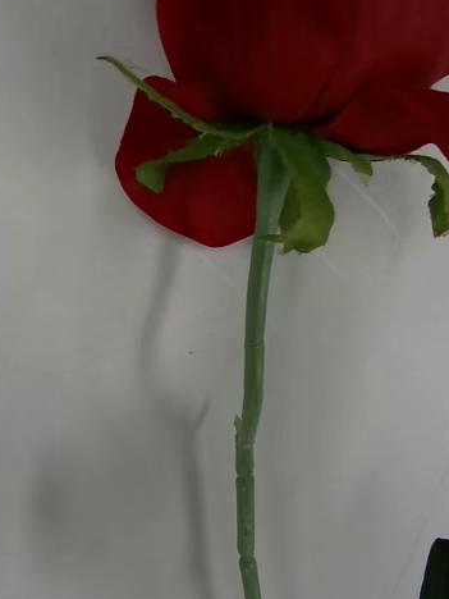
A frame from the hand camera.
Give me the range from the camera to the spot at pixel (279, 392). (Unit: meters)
Roughly 0.161 m from the viewpoint.
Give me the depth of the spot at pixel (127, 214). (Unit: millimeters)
Somewhere near 134 mm.
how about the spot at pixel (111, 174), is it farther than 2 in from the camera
Yep
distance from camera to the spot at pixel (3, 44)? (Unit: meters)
Looks like 0.117 m.
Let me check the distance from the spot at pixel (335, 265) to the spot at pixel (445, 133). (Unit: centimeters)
That's roughly 6.5 cm.
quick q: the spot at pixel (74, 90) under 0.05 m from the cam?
Nope
